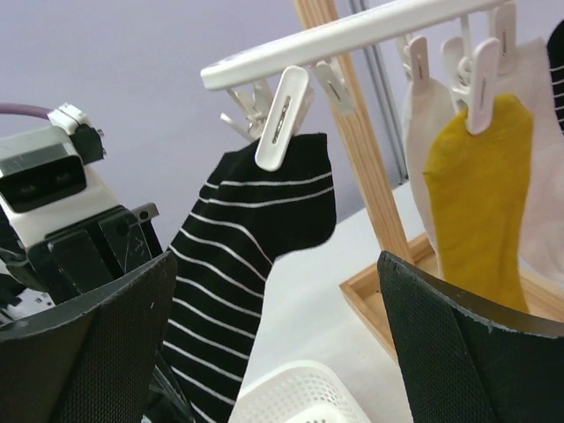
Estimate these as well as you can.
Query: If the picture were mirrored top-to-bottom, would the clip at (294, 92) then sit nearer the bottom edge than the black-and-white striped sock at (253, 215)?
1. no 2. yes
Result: 2. yes
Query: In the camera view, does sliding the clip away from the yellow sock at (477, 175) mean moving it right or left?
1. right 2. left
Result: 2. left
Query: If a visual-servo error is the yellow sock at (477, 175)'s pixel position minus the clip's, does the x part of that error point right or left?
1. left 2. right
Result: 2. right
